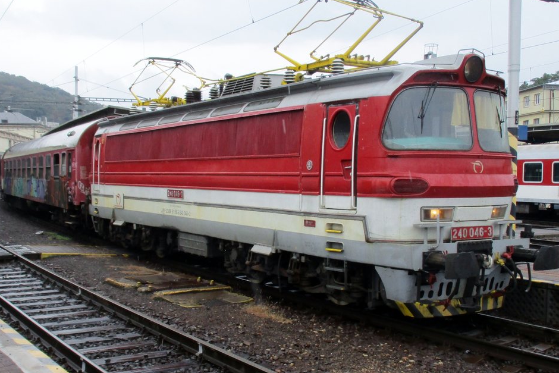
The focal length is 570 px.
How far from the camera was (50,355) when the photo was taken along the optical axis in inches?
266

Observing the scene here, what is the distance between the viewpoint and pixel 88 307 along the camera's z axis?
348 inches

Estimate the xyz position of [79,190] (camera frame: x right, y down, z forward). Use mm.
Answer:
(-5931, 105, 16736)

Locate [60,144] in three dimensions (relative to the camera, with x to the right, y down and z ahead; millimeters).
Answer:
(-7250, -1381, 18681)

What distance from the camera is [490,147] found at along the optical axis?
7454mm

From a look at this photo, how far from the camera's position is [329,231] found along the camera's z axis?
741 centimetres

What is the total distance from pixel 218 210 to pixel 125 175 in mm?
4361

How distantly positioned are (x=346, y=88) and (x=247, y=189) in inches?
100

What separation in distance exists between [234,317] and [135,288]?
2.67m

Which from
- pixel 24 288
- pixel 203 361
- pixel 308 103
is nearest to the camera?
pixel 203 361

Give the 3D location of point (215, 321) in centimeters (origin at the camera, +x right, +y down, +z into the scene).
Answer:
(-89, 188, 796)

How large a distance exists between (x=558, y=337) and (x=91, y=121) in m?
15.1

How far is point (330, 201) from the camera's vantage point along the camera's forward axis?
7.44m

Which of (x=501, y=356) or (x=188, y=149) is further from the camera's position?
(x=188, y=149)

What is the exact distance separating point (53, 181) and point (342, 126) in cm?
1470

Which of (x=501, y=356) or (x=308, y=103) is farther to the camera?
(x=308, y=103)

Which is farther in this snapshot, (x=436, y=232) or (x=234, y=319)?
(x=234, y=319)

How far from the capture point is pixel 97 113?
18.7 m

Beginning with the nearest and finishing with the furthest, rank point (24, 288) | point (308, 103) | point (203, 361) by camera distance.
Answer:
point (203, 361) < point (308, 103) < point (24, 288)

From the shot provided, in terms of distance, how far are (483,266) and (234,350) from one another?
3077 mm

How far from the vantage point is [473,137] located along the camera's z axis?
721 centimetres

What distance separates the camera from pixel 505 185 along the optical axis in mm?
7455

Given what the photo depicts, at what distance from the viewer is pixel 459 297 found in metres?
7.02
